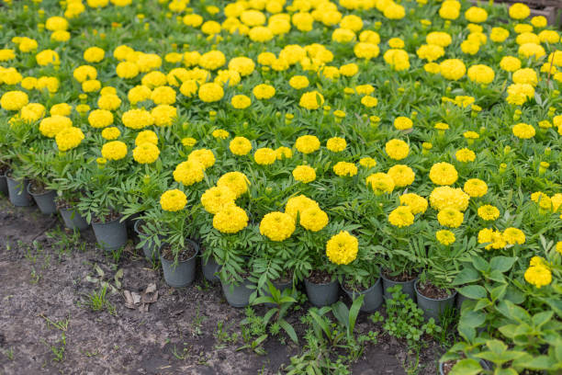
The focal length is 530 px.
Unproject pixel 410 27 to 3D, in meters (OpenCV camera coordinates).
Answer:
(1.31, -1.63, 5.43)

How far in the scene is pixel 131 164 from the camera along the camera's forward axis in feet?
12.7

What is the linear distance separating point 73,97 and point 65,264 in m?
1.51

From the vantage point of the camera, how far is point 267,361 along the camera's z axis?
3172 mm

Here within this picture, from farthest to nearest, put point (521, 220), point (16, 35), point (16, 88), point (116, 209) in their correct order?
point (16, 35)
point (16, 88)
point (116, 209)
point (521, 220)

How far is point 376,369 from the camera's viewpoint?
309cm

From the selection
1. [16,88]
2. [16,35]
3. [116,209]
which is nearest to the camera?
[116,209]

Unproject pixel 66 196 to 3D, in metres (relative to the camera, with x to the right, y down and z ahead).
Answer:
(-1.58, 0.06, 3.94)

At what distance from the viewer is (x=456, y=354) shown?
279 centimetres

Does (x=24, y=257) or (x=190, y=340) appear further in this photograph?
(x=24, y=257)

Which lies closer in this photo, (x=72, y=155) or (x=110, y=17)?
(x=72, y=155)

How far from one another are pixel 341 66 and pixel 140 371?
3114 mm

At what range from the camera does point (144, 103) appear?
4.32 meters

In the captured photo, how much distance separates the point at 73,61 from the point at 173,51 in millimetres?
938

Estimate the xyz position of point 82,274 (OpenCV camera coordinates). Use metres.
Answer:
(-1.42, 0.62, 3.81)

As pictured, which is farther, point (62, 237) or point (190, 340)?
point (62, 237)

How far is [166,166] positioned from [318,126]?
46.0 inches

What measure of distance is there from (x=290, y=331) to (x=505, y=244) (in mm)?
1336

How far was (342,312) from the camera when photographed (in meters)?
3.27

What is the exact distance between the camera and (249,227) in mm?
3291

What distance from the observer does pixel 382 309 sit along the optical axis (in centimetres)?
341

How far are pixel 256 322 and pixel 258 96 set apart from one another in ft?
6.07

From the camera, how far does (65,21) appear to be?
5.57 meters
